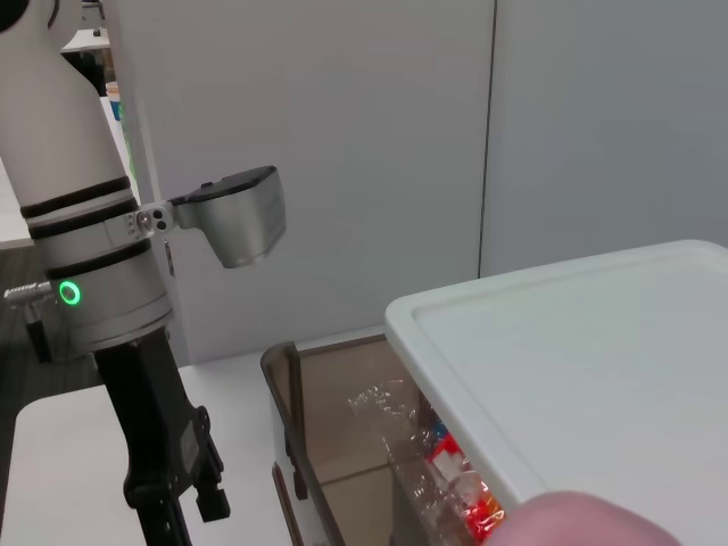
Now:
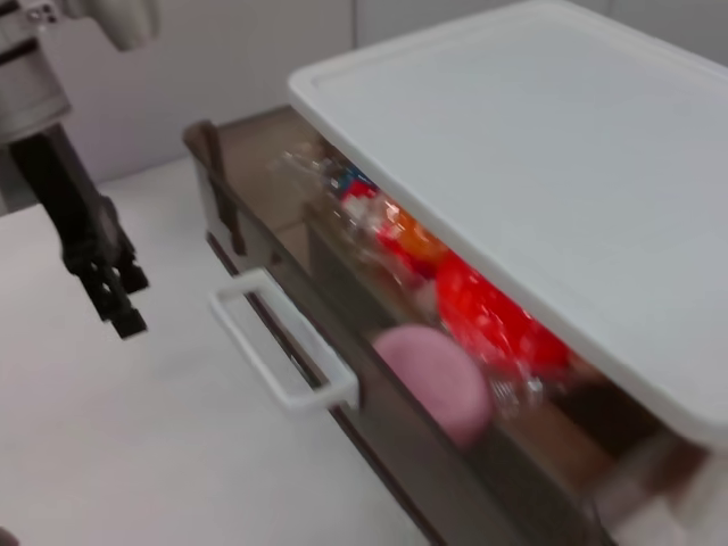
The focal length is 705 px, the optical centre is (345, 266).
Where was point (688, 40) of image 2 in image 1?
out of view
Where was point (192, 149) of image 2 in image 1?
[267, 375]
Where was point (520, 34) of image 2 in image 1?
[666, 286]
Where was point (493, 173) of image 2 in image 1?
[618, 472]
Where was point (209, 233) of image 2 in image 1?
[276, 466]
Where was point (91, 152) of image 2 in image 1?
[203, 334]
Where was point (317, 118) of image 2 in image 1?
[410, 360]
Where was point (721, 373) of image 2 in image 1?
out of view
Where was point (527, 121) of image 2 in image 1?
[669, 402]
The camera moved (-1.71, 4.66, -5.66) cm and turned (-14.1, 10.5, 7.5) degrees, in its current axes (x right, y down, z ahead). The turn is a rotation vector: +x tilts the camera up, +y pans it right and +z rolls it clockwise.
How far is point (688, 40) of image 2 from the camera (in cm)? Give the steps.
Same point in image 1: out of view, so can't triangulate
Depth: about 88.9 cm
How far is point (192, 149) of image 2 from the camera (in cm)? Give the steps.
Same point in image 1: (267, 375)
Lens distortion: small
Without the rotation = (267, 375) rotated by (14.1, -10.5, -7.5) degrees = (137, 219)
Disparity in y = 219 - 149 = 70 px
Pixels from centre = 219 - 266 = -47 px
Depth = (focal length * move down - pixels from centre * move ahead) / disparity = (705 * 4.66 - (-47) * (-5.66)) / 70 = (3285.3 - 266.02) / 70 = 3019.28 / 70 = 43.1 cm
